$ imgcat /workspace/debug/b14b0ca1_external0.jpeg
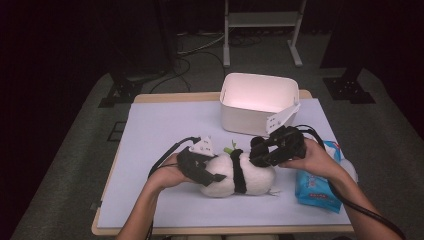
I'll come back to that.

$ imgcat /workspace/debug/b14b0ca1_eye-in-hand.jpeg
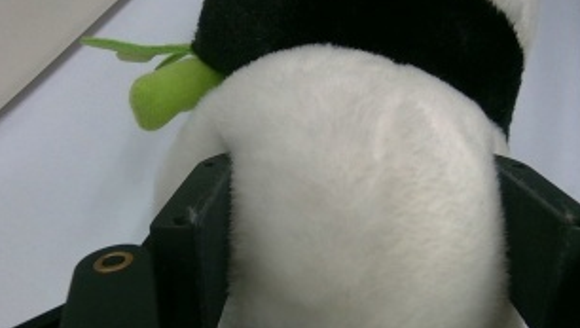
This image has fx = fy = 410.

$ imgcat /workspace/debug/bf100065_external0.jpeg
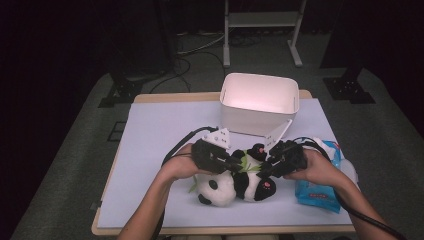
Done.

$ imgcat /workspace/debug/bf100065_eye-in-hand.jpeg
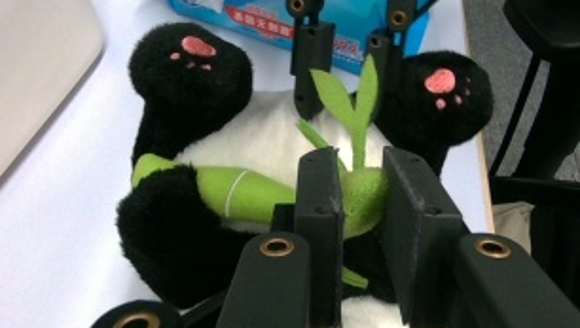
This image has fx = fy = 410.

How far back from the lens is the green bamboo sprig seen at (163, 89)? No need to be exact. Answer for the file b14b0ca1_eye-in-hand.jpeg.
That's 0.12 m.

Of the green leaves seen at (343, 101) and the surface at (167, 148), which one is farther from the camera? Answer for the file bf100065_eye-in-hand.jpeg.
Farther: the surface at (167, 148)

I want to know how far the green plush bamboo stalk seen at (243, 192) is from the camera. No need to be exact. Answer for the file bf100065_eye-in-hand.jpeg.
Its depth is about 0.14 m.

